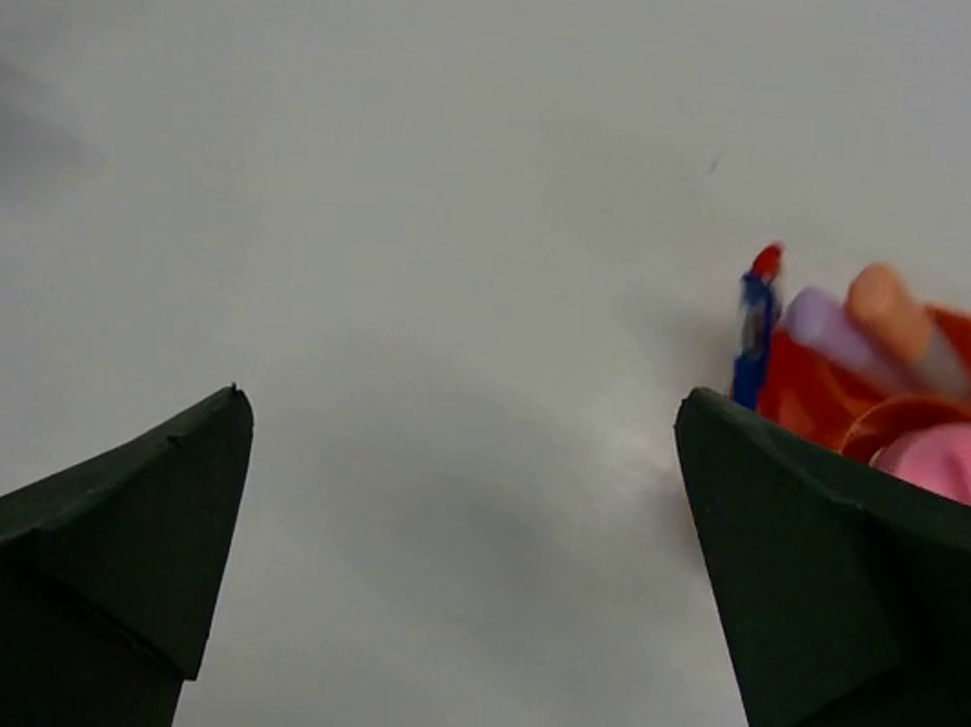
Operator: How distant is the pink marker at (x=968, y=463) from the gripper fingertips? Use a full sentence.
Robot: The gap between the jaw tips and the pink marker at (x=968, y=463) is about 16.9 centimeters.
Operator: how far in front of the tool tip is the lilac marker at (x=818, y=325), along the approach
Use a full sentence.
Robot: In the pointing direction, the distance still to close between the jaws and the lilac marker at (x=818, y=325) is 8.8 centimeters.
Operator: Horizontal alignment with the lilac marker at (x=818, y=325) requires moving which way, left or right? Use a full sentence.
Robot: To bring the tool in line with the lilac marker at (x=818, y=325), nudge it right.
